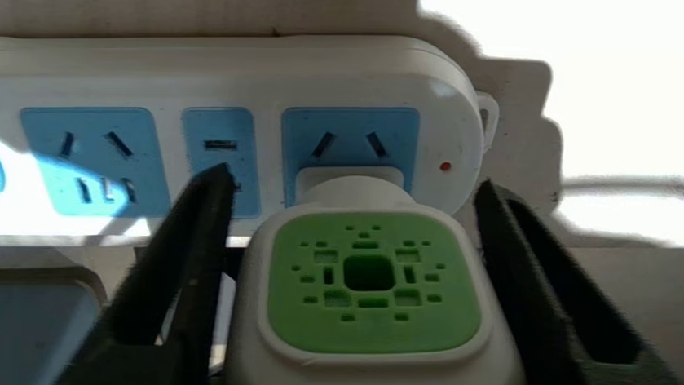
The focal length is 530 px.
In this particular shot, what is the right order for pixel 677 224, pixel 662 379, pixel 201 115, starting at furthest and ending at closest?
1. pixel 677 224
2. pixel 201 115
3. pixel 662 379

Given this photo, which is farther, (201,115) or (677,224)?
(677,224)

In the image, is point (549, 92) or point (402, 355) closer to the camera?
point (402, 355)

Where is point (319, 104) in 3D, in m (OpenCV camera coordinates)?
(-0.006, -0.023, 0.141)

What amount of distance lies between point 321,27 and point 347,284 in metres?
0.092

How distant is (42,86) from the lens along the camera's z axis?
13.8cm

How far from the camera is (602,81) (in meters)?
0.174

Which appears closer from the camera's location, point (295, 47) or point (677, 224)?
point (295, 47)

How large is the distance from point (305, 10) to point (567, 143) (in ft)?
0.335

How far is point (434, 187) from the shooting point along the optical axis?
0.144 m

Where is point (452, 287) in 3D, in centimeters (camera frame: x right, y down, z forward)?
(1.8, 1.6, 8.6)

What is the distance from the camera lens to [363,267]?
0.092 m

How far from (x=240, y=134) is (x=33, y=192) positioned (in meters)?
0.068

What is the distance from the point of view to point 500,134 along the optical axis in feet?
0.600

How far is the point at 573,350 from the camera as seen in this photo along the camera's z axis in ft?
0.246

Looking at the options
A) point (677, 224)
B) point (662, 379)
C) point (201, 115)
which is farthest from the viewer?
point (677, 224)

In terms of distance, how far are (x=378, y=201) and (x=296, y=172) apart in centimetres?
3.5

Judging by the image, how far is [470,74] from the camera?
16.9 cm

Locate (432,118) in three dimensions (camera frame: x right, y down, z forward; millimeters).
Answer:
(24, -20, 144)

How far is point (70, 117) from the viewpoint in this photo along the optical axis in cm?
14.2

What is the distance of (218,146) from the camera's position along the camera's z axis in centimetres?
14.4

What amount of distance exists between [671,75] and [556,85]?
3.6cm

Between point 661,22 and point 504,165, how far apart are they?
62mm
